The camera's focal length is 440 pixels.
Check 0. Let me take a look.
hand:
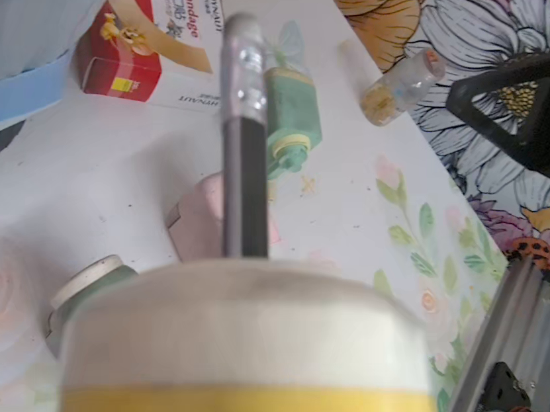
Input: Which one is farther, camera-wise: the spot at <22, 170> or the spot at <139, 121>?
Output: the spot at <139, 121>
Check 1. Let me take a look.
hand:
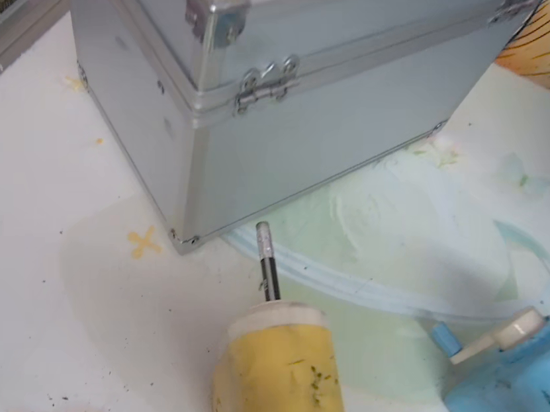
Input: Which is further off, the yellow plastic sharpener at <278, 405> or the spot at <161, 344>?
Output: the spot at <161, 344>
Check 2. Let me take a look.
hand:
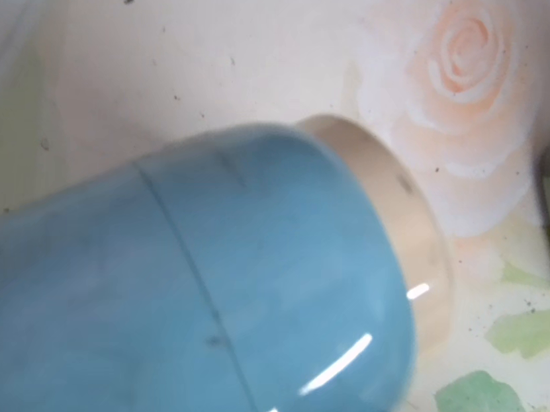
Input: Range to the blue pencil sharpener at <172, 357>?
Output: 5.1 cm
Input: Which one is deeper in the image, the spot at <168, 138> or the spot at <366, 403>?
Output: the spot at <168, 138>
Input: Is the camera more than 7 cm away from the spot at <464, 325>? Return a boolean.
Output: true
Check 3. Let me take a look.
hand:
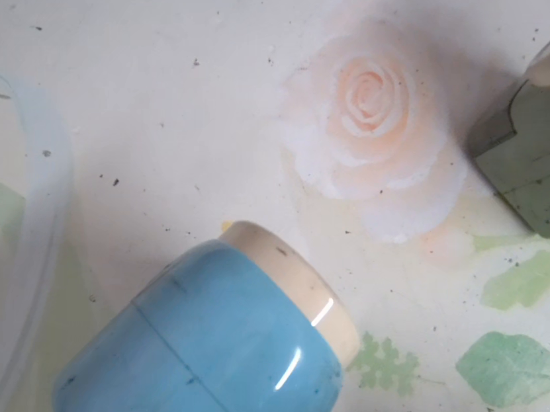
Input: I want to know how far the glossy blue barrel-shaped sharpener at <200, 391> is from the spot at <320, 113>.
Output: 14.4 cm
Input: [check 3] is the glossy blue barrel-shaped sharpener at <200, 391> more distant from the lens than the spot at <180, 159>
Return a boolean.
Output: false
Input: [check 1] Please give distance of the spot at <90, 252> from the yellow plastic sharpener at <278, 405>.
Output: 16.1 cm
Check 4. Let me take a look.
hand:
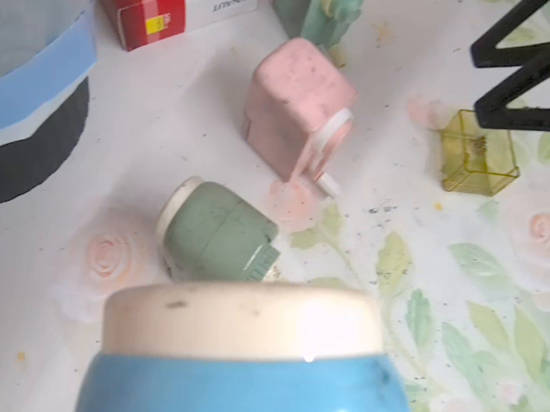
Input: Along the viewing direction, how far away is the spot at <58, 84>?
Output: 26.7 cm
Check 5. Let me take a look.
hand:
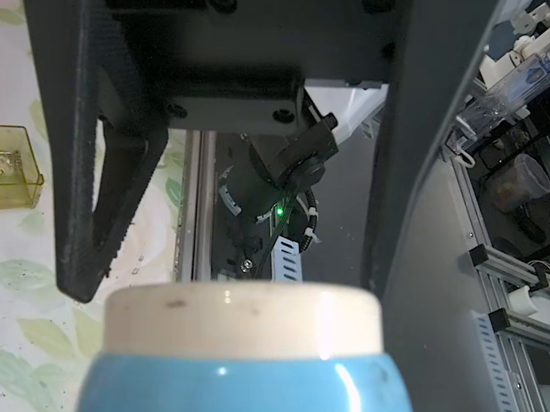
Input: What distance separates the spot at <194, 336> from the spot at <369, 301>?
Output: 3.1 cm
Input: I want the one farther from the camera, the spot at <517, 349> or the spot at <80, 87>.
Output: the spot at <517, 349>
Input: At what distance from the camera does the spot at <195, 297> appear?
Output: 6.1 cm
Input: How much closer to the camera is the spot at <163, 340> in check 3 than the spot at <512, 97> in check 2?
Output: 9.0 cm
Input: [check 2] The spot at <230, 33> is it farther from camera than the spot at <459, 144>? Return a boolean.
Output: false
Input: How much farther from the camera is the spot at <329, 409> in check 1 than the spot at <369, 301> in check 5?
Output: 9.3 cm
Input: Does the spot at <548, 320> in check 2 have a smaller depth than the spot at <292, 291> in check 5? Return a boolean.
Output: false
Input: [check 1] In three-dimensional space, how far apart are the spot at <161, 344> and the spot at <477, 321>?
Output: 21.3 cm
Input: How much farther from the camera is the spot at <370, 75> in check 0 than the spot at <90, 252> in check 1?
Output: 38.9 cm
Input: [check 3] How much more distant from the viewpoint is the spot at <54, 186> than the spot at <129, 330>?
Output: 8.2 cm
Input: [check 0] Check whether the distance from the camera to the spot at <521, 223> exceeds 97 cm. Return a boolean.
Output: false
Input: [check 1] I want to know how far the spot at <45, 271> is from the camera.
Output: 25.3 cm
